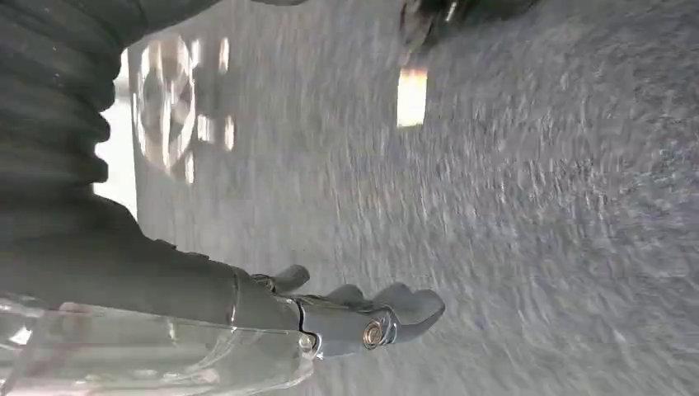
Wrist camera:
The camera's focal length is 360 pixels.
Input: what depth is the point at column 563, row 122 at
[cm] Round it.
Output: 60 cm.
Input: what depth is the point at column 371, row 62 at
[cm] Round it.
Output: 81 cm.
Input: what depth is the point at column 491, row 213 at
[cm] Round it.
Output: 67 cm.
